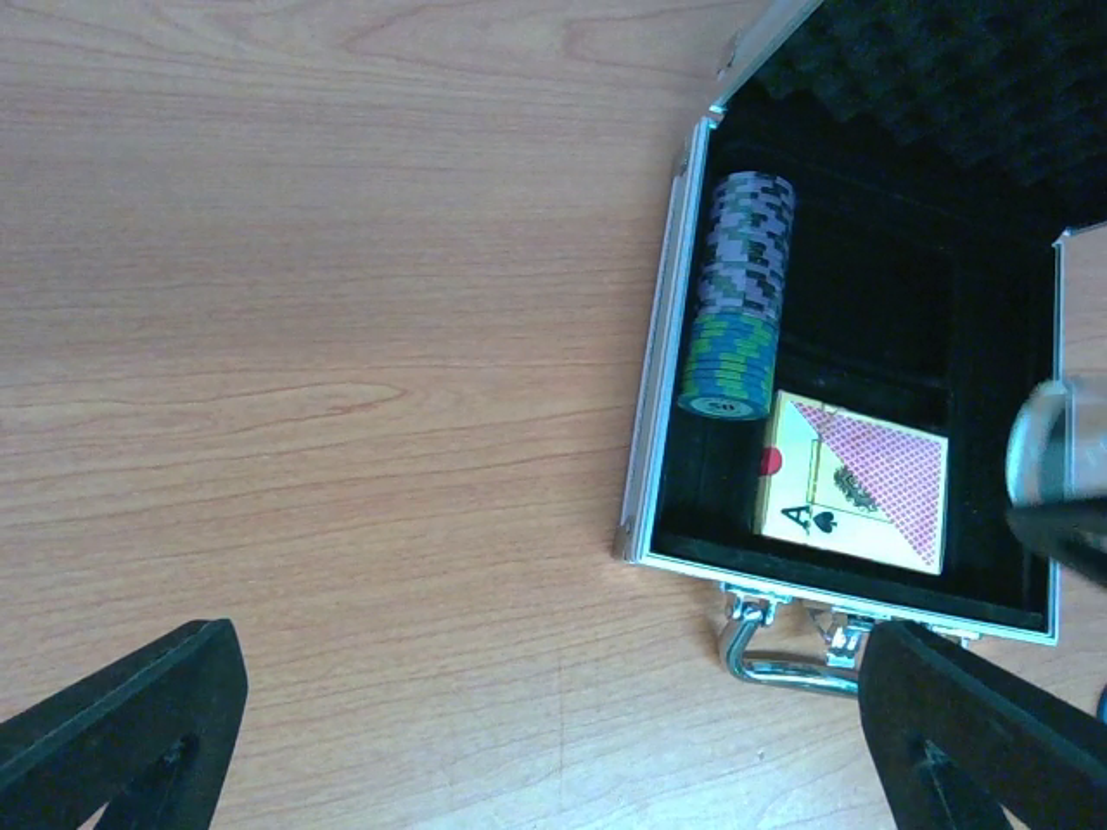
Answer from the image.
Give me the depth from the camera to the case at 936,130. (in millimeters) Somewhere near 311 millimeters.
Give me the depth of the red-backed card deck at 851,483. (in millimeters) Somewhere near 298 millimeters.
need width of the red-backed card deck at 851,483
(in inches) Just about 2.5 inches.
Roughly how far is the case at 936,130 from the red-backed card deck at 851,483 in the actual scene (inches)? The distance is about 6.7 inches.
